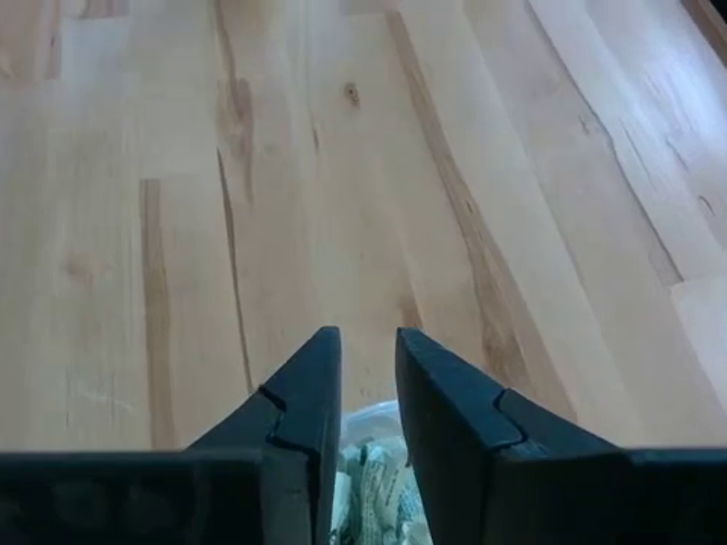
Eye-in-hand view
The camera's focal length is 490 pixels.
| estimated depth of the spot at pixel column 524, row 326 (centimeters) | 25.0 |
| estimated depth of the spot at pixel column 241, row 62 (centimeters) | 29.9 |
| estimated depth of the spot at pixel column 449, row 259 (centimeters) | 26.0 |
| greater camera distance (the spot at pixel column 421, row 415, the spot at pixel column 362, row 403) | spot at pixel column 362, row 403 |
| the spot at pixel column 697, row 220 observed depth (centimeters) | 28.8 |
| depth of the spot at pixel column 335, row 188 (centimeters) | 27.0 |
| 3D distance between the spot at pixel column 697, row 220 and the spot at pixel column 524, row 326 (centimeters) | 12.7 |
